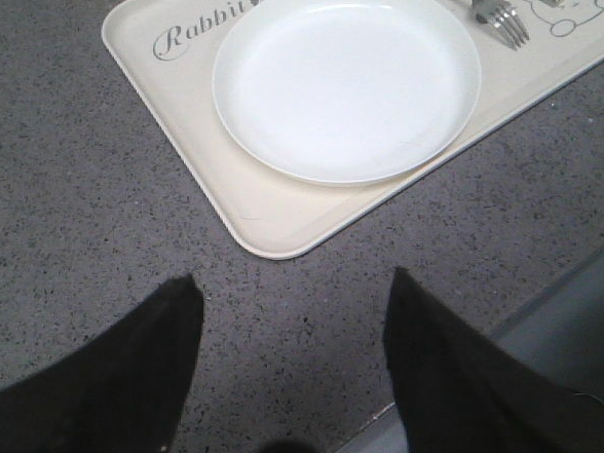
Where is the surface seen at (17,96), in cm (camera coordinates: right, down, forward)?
(-21.8, -10.0, 38.2)

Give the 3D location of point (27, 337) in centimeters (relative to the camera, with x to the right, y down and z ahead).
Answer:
(-16.2, 6.5, 30.0)

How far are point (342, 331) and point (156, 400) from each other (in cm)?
20.2

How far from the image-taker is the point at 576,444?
0.210ft

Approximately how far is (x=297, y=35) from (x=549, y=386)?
352 mm

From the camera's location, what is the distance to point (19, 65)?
396mm

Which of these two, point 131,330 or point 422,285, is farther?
point 422,285

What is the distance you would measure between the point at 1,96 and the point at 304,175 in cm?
24.9

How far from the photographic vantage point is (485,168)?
32.9 centimetres

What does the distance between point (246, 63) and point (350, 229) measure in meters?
0.153

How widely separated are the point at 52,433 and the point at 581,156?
347mm

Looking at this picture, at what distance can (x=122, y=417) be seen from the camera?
0.082 meters

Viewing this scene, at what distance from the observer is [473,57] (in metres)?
0.345

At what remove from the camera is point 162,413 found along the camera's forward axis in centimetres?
10.0

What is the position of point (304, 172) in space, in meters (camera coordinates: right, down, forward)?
(0.002, -0.036, 0.329)

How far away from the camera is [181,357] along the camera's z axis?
11.1cm

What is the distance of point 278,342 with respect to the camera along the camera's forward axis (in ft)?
0.949

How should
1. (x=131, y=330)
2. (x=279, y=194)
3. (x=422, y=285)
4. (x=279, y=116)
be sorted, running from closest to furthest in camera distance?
(x=131, y=330) < (x=422, y=285) < (x=279, y=194) < (x=279, y=116)

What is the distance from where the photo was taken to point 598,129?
337 millimetres

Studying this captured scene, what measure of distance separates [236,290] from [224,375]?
49 mm

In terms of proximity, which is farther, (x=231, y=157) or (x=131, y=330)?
(x=231, y=157)

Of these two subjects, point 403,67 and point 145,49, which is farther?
point 145,49

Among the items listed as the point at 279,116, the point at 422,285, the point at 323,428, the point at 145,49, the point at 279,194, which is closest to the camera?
the point at 323,428
